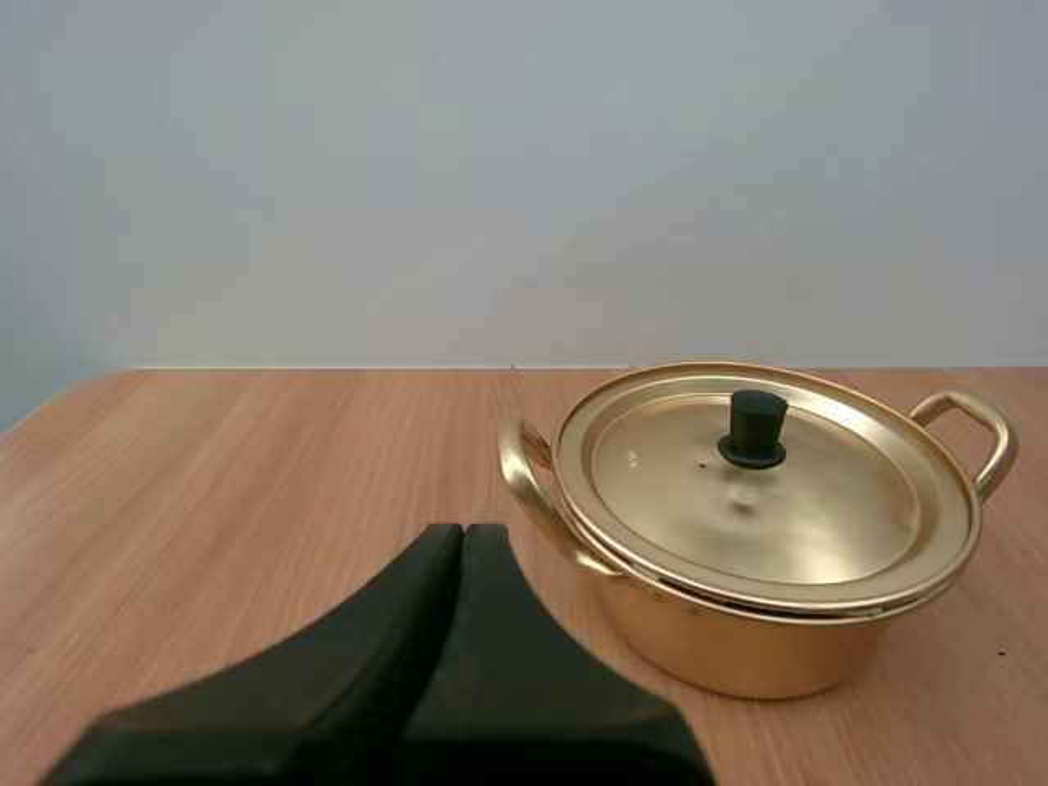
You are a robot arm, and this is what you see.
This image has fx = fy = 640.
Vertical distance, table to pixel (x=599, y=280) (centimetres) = 7.0
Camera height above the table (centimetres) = 23.1
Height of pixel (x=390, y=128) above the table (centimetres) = 17.6
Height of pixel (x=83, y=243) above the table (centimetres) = 10.0
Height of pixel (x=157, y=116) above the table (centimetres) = 18.5
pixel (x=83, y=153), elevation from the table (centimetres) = 16.2
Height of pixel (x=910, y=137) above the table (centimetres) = 17.1
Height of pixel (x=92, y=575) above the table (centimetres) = 0.0
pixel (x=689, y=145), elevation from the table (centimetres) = 16.5
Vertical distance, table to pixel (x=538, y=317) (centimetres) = 4.0
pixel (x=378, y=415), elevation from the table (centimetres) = 0.0
